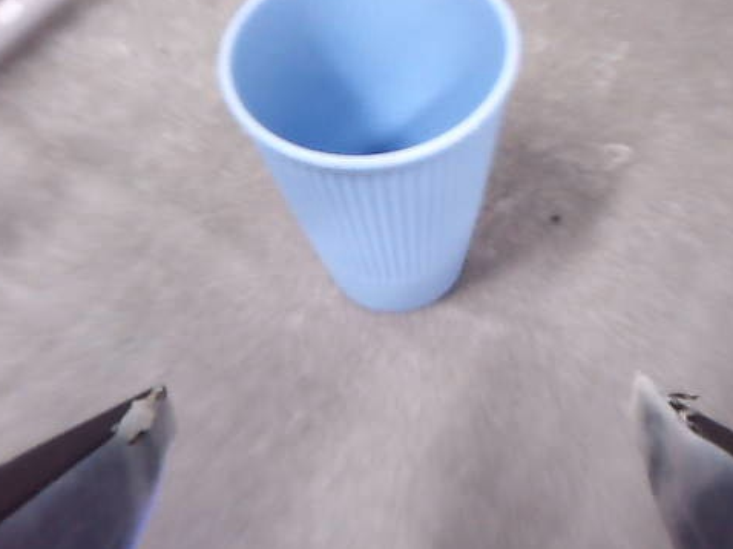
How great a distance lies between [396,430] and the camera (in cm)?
24.5

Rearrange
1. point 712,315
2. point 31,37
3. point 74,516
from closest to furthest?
point 74,516 < point 712,315 < point 31,37

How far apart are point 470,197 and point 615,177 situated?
0.115m

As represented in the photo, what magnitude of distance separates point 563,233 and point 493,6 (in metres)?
0.112

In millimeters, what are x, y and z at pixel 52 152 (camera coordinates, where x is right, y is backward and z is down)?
(-143, -328, -56)

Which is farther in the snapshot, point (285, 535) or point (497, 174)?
point (497, 174)

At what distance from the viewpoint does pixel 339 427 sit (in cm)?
24.8

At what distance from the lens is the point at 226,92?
182 millimetres

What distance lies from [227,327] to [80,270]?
0.070 m

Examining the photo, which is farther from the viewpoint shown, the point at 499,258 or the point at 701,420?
the point at 499,258

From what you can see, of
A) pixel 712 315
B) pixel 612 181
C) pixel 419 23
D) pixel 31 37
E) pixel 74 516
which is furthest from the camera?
pixel 31 37

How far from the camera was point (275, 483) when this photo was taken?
241 millimetres

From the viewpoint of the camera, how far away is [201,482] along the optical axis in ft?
0.802

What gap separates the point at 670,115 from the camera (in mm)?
299

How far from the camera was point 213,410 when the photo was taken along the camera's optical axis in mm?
257

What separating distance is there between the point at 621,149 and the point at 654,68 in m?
0.051

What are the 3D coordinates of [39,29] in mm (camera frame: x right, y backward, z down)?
(-170, -372, -127)

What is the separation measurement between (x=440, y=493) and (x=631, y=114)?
0.610 ft

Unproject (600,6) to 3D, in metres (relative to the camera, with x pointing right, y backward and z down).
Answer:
(0.116, -0.337, -0.133)

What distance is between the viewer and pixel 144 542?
0.777ft

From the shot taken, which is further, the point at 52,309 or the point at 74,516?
the point at 52,309

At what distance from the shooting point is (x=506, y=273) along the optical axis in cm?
27.0

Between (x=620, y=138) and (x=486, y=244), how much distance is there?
0.080 meters
